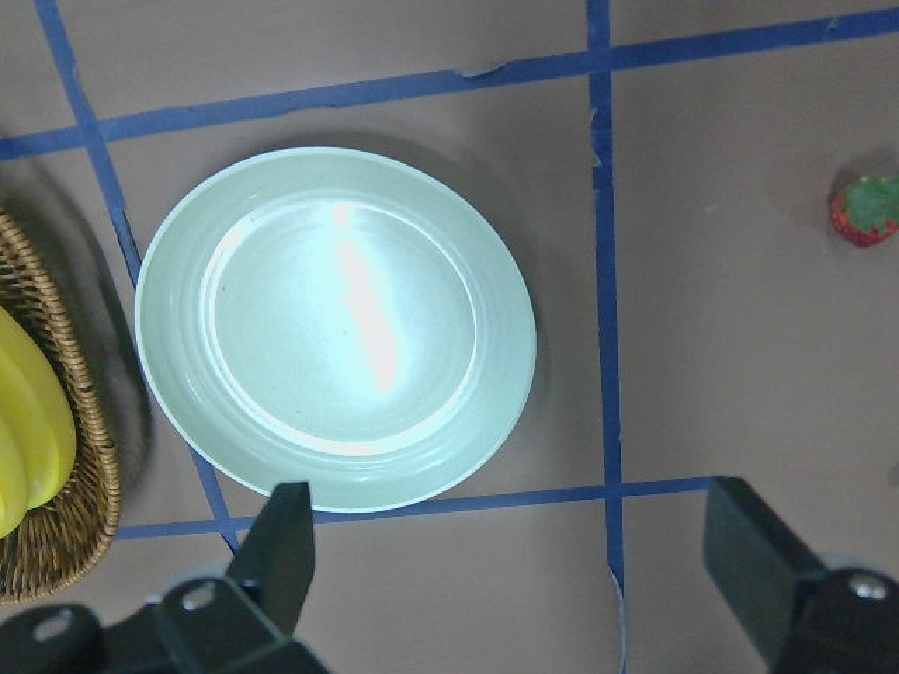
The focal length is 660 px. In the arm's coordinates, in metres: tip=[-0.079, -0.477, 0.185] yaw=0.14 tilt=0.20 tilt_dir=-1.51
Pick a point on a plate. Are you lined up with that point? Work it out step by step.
Plate: pixel (170, 365)
Spot straight below the gripper: (496, 277)
Error right in the image ≈ -0.167 m
Error up in the image ≈ -0.046 m
Image right, in the arm's axes = (cos(yaw), sin(yaw)) = (cos(0.14), sin(0.14)) = (0.990, 0.140)
Image up, in the arm's axes = (-sin(yaw), cos(yaw)) = (-0.140, 0.990)
Move = error right · image right + error up · image up = -0.167 · (0.990, 0.140) + (-0.046) · (-0.140, 0.990) = (-0.159, -0.069) m
New position = tip + move = (-0.079, -0.477) + (-0.159, -0.069) = (-0.238, -0.546) m
Length of the move = √((-0.159)² + (-0.069)²) = 0.173 m
Lined up (within 0.02 m)? 0.173 ≥ 0.02, so no
